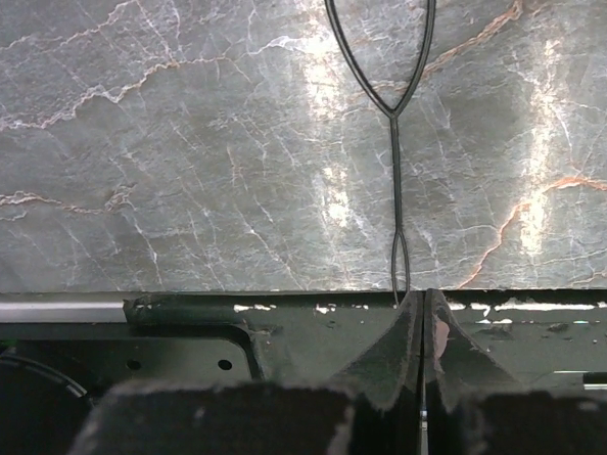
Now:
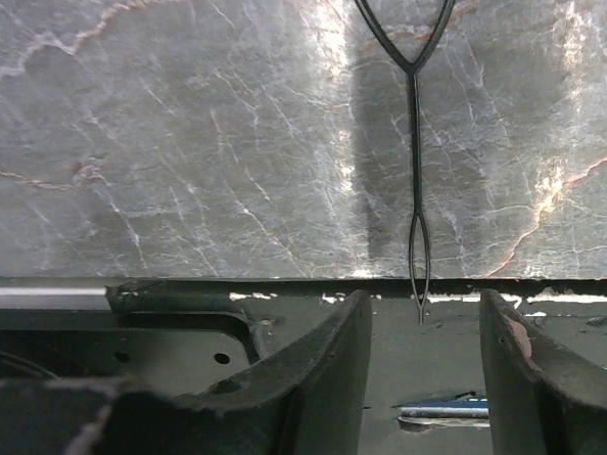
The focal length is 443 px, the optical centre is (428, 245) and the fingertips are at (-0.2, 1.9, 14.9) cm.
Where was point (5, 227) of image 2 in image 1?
[40, 247]
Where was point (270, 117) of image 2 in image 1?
[276, 152]
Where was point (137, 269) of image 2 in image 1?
[153, 284]
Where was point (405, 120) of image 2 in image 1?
[387, 154]
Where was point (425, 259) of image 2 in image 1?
[405, 272]
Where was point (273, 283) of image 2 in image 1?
[273, 296]
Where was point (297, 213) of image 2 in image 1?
[296, 233]
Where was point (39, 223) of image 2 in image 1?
[70, 243]
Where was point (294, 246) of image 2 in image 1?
[293, 262]
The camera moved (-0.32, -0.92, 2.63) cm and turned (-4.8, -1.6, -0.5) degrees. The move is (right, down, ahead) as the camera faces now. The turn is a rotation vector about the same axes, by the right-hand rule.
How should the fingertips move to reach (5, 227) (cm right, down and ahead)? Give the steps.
Same point in image 1: (40, 247)
Lens distortion: small
With the camera's turn undone = (40, 247) rotated by (4.8, 1.6, 0.5) degrees = (60, 207)
Shift in x = 60 - 5 = 55 px
Pixels from centre = 60 - 428 = -368 px
Depth = (focal length * move right - pixels from centre * move ahead) / shift = (443 * (-0.32) - (-368) * 2.63) / 55 = (-141.76 - (-967.84)) / 55 = 826.08 / 55 = 15.0 cm
Right of the camera ≈ -14.5 cm
Down from the camera ≈ -0.6 cm
Offset = (right, down, depth) - fingertips = (-14.5, -0.6, 15.0) - (-0.2, 1.9, 14.9) = (-14.3, -2.5, 0.1) cm
Between the fingers? no
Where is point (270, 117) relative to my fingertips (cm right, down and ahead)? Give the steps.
Same point in image 1: (276, 152)
Lens distortion: small
With the camera's turn undone = (276, 152) rotated by (4.8, 1.6, 0.5) degrees = (288, 112)
Shift in x = 288 - 270 = 18 px
Pixels from centre = 288 - 428 = -140 px
Depth = (focal length * move right - pixels from centre * move ahead) / shift = (443 * (-0.32) - (-140) * 2.63) / 18 = (-141.76 - (-368.2)) / 18 = 226.44 / 18 = 12.6 cm
Right of the camera = (x - centre x) * depth / focal length = (270 - 428) * 12.6 / 443 = -4.5 cm
Down from the camera = (y - centre y) * depth / focal length = (117 - 245) * 12.6 / 443 = -3.6 cm
Offset = (right, down, depth) - fingertips = (-4.5, -3.6, 12.6) - (-0.2, 1.9, 14.9) = (-4.3, -5.5, -2.3) cm
Between the fingers? no
